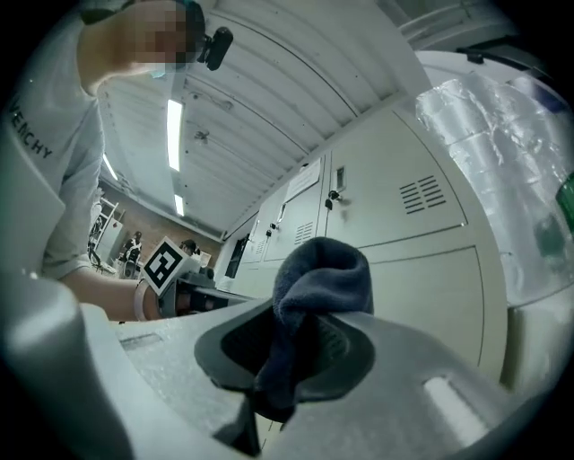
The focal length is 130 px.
- the spot at pixel (259, 110) → the dark blue cloth @ (326, 270) length: 181cm.
- the spot at pixel (186, 184) minus the spot at pixel (318, 175) depth: 230cm.
- the spot at pixel (259, 110) distance to camera: 121cm.
- viewer distance to the spot at pixel (330, 233): 31cm.
- lens-to-spot at pixel (221, 287) distance: 163cm.
- camera range to the dark blue cloth @ (326, 270): 8cm.
